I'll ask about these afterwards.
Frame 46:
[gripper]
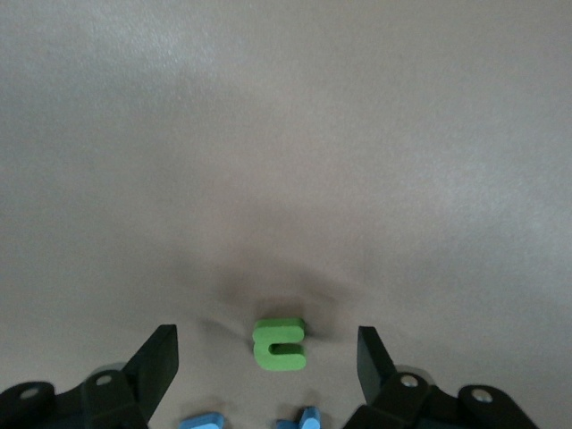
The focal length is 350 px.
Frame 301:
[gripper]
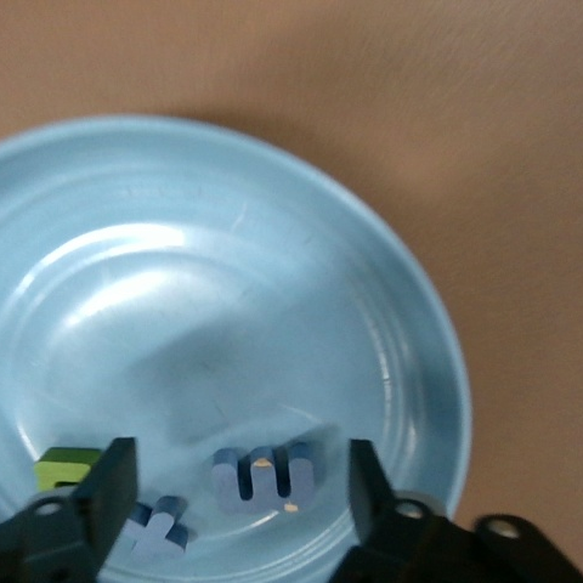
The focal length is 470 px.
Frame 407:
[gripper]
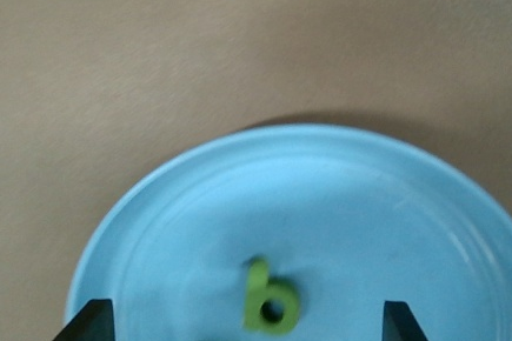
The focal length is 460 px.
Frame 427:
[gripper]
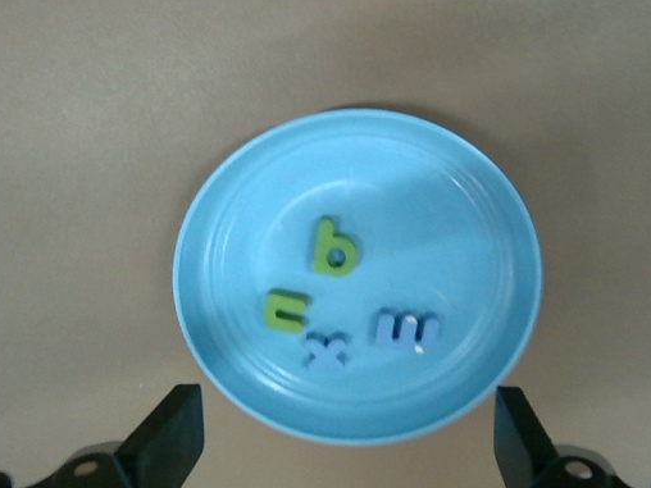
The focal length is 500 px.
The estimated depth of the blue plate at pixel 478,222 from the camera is 28.1 cm.
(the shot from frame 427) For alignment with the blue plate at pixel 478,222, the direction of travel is right.
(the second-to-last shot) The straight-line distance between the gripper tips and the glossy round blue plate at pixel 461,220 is 9.3 cm.
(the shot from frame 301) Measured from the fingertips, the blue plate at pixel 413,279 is 9.0 cm away.
